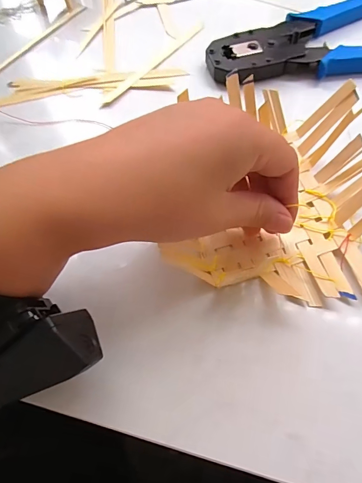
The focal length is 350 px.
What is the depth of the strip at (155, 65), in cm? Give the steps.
Opposite edges: (101, 104), (201, 25)
Real size ≈ 12.1 cm
Size in the image = √((201 - 101)² + (104 - 25)²) = 127 px
Depth = focal length × real size / size in the image = 350 × 12.1 / 127 = 33.3 cm
